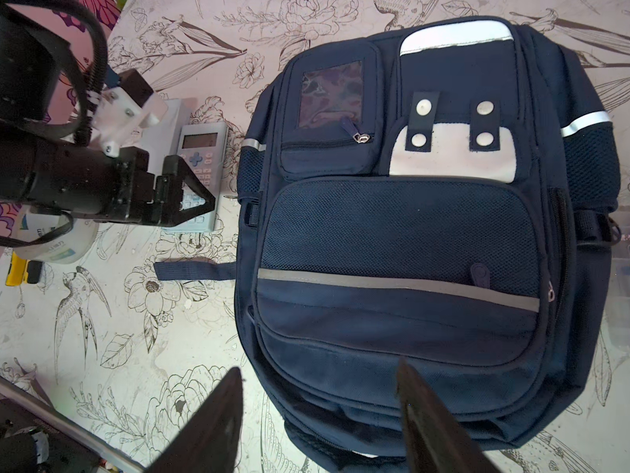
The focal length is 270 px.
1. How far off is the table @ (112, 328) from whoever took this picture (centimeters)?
38.6 cm
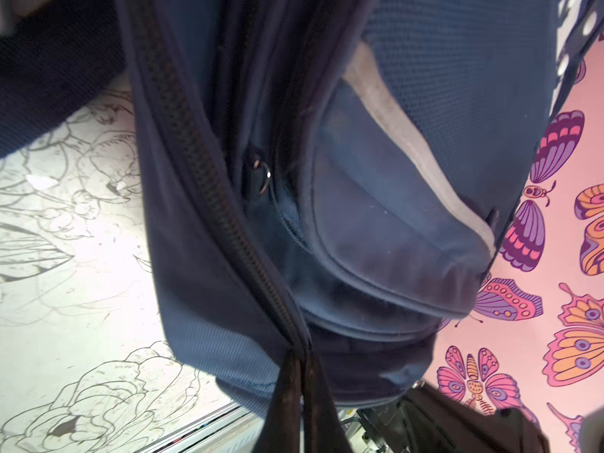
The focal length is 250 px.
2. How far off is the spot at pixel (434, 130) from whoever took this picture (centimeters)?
9.6 cm
